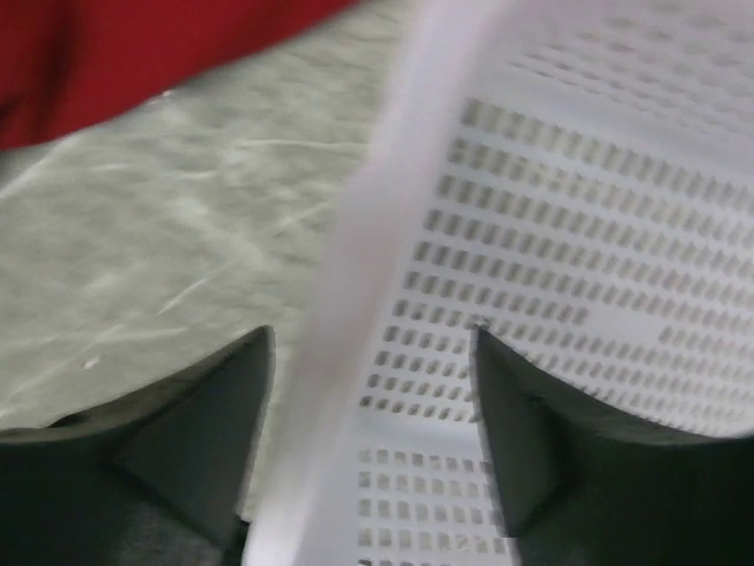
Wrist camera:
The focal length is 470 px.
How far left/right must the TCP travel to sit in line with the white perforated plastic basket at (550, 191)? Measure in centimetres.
8.0 centimetres right
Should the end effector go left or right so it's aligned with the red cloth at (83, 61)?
left
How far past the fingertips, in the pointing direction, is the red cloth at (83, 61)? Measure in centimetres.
7.8 centimetres
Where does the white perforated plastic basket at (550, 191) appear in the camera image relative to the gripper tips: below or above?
above
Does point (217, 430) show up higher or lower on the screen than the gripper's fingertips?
lower
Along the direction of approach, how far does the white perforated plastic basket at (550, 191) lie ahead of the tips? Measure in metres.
0.087 metres
